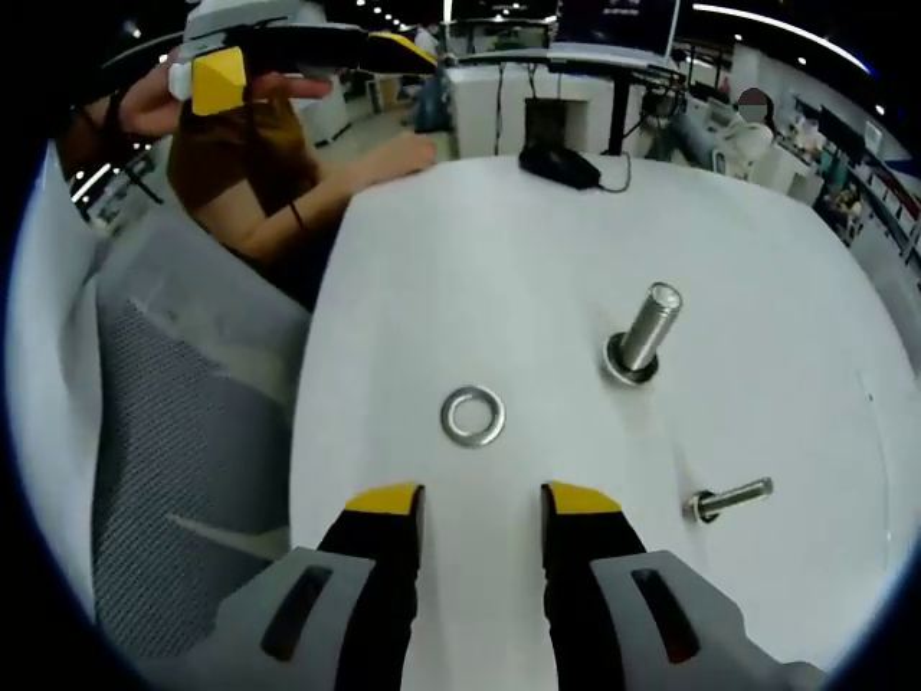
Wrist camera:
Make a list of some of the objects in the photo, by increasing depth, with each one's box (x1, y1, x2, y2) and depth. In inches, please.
- silver metal bolt: [604, 282, 682, 386], 6.0 in
- silver metal washer: [440, 386, 505, 448], 6.3 in
- black computer mouse: [518, 145, 602, 190], 11.9 in

